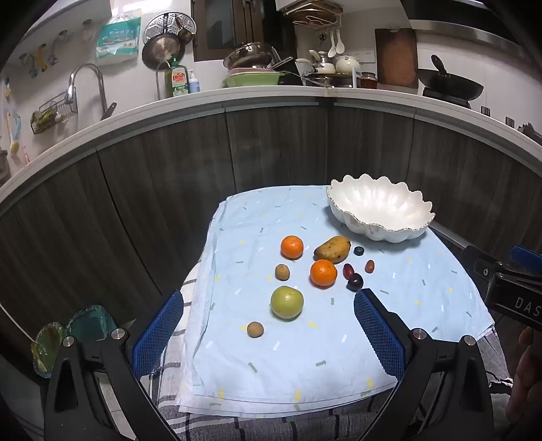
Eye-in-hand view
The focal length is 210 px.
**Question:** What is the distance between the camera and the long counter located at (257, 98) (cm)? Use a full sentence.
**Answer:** The distance from the camera to the long counter located at (257, 98) is 58cm.

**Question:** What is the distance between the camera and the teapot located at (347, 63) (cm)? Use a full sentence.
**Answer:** The distance from the camera to the teapot located at (347, 63) is 87cm.

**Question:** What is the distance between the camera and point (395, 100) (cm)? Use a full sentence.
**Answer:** The distance from the camera to point (395, 100) is 46cm.

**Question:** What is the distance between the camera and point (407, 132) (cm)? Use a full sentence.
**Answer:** The distance from the camera to point (407, 132) is 50cm.

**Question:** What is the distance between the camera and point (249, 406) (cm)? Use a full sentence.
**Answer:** The distance from the camera to point (249, 406) is 18cm.

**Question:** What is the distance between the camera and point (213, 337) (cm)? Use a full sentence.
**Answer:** The distance from the camera to point (213, 337) is 27cm.

